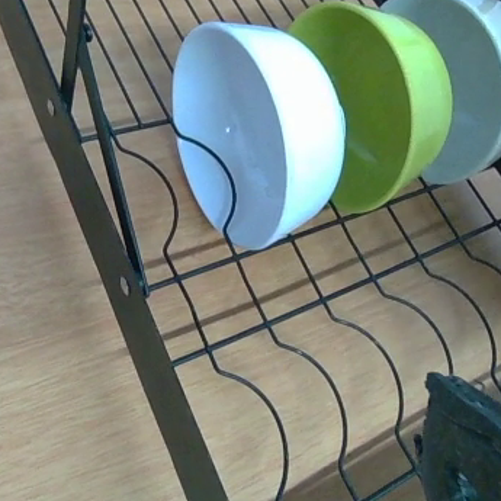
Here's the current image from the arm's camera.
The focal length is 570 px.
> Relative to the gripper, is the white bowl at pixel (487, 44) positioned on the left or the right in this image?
right
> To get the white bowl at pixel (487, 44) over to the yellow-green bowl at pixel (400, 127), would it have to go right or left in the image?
left
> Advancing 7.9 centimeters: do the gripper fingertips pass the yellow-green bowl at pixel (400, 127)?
no
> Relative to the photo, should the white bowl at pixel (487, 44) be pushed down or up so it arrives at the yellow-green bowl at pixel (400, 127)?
down
